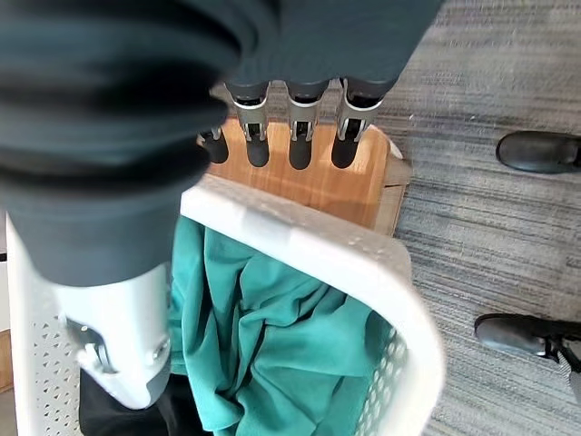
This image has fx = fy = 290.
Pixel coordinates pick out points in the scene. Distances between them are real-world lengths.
Q: Checking: how far is pixel (553,408) from pixel (516,334)? Answer in a sentence.
A: The Euclidean distance from pixel (553,408) to pixel (516,334) measures 18.1cm.
Q: Hey, which is nearer the camera, pixel (402,228) or pixel (255,94)? Answer in a sentence.
A: The nearer to the camera, of pixel (402,228) and pixel (255,94), is pixel (255,94).
Q: So how far away from us is pixel (553,408) in this picture? Answer in a sentence.
A: The estimated depth of pixel (553,408) from the camera is 51.6cm.
Q: How far is pixel (520,142) from me, looking through this camera? Answer in a sentence.
A: Pixel (520,142) lies at roughly 47.4cm from the camera.
Q: Is pixel (516,334) farther from the camera than pixel (349,65)? Yes or no?
A: Yes.
Q: Give the depth of pixel (185,163) relative to the camera. Answer in a sentence.
A: The distance between the lens and pixel (185,163) is 5.4cm.
